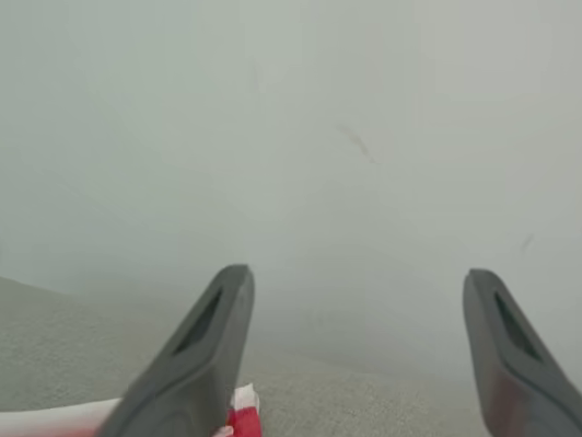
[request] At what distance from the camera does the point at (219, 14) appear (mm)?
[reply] Approximately 549 mm
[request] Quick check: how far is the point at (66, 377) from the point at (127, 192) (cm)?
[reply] Approximately 42.2 cm
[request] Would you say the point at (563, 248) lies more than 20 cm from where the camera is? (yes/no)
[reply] Yes
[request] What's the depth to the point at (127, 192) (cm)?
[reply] Approximately 72.3 cm
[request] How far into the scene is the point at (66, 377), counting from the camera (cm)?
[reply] Approximately 32.9 cm
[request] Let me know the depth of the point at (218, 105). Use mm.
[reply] Approximately 590 mm
